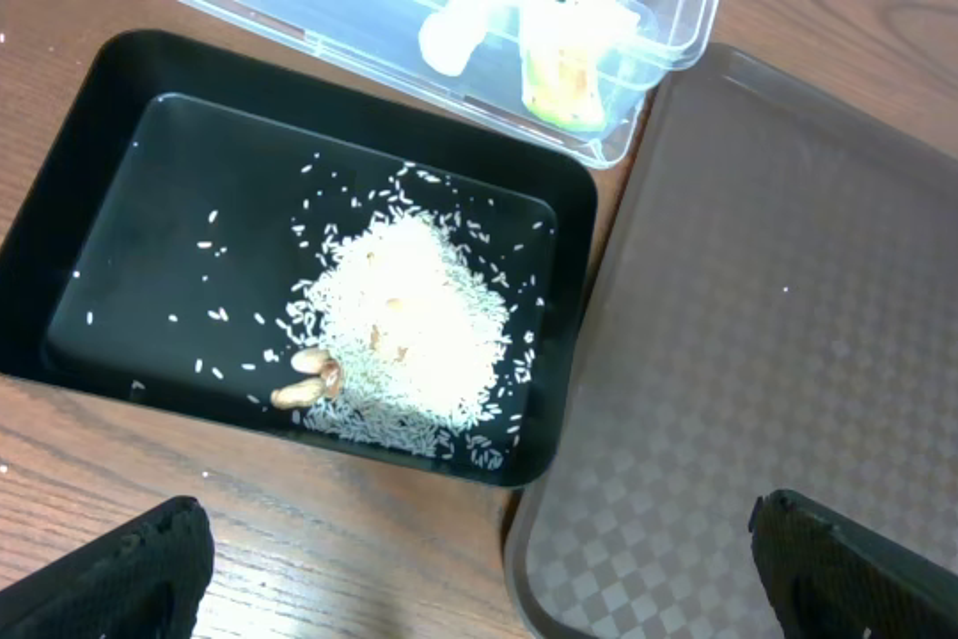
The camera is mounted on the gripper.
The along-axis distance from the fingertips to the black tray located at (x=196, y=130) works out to 26.9 cm.
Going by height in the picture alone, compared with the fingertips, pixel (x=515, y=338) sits higher.
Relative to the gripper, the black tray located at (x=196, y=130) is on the left.
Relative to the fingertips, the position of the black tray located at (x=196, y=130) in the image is higher.
